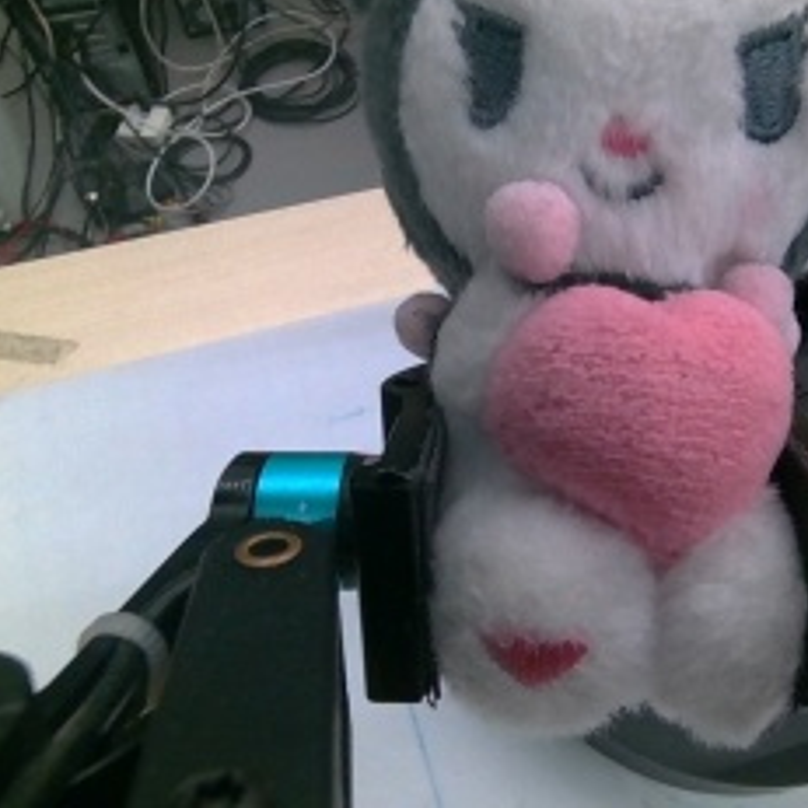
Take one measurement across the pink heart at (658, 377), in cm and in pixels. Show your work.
True size ≈ 2.1 cm
Endpoints: (574, 503), (717, 291)
Size in the image = √((717 - 574)² + (503 - 291)²) = 256 px
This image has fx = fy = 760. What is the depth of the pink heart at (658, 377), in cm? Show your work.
Distance from the camera = focal length · true size / size in the image = 760 · 2.1 / 256 = 6.2 cm
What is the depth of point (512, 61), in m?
0.06
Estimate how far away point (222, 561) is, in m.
0.07
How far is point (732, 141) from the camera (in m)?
0.06
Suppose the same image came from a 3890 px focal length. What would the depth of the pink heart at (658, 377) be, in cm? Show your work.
Distance from the camera = focal length · true size / size in the image = 3890 · 2.1 / 256 = 31.9 cm
